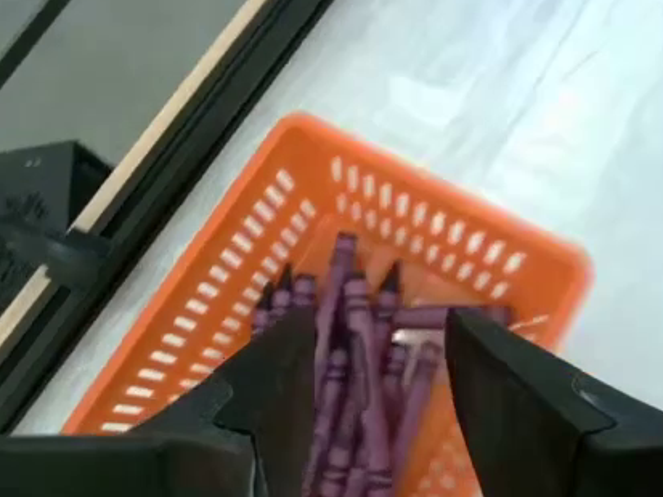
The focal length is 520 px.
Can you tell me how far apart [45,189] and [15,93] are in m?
0.951

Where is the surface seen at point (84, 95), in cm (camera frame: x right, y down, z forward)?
(-59.9, -37.2, 125.1)

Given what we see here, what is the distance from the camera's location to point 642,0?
0.234 metres

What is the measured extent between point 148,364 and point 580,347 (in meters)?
0.158

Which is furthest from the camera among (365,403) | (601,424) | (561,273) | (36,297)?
(36,297)

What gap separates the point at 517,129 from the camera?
0.743 feet

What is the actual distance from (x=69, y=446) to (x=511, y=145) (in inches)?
8.68

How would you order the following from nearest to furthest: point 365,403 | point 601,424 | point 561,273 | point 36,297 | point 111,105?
point 601,424, point 561,273, point 365,403, point 36,297, point 111,105

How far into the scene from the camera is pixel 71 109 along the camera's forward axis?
1.243 meters

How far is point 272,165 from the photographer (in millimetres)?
187

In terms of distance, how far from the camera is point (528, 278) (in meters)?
0.173

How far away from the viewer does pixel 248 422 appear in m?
0.062

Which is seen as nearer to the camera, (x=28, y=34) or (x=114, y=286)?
(x=114, y=286)

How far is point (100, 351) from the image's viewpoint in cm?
23.4

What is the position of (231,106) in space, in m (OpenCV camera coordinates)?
(-0.047, -0.067, 0.246)

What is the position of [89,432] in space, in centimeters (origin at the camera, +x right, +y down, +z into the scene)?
(-8.0, 6.1, 17.2)

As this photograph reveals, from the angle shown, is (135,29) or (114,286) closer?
(114,286)

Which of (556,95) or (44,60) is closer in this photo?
(556,95)

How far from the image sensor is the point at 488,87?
9.28 inches

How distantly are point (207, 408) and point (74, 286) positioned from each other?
0.185m

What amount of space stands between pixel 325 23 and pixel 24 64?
53.83 inches

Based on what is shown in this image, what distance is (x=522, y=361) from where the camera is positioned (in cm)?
7.9

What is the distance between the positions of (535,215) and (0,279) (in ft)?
1.709
